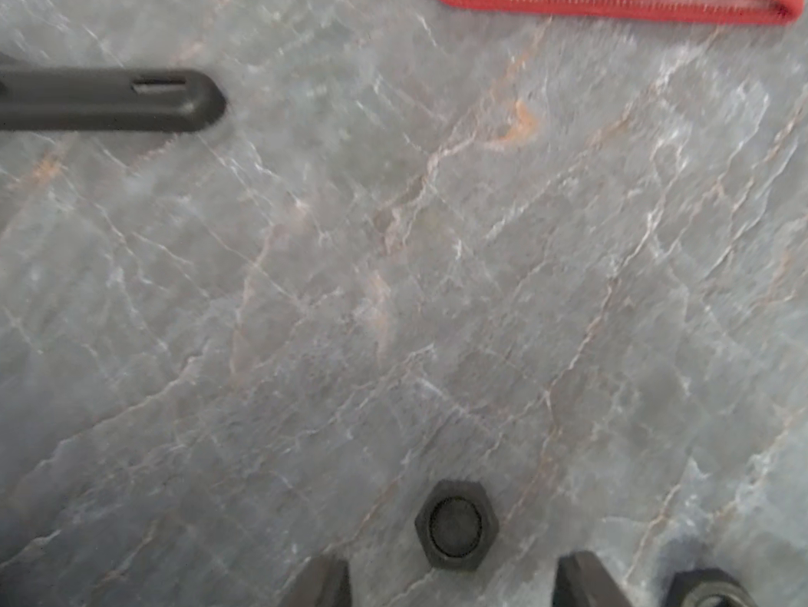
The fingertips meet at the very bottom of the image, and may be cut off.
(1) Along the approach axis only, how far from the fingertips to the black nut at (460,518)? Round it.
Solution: About 4 cm, forward only.
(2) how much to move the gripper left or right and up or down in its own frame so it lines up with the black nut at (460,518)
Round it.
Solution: Move the gripper 1 cm to the right and 4 cm down.
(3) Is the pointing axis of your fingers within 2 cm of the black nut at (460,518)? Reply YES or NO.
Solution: NO
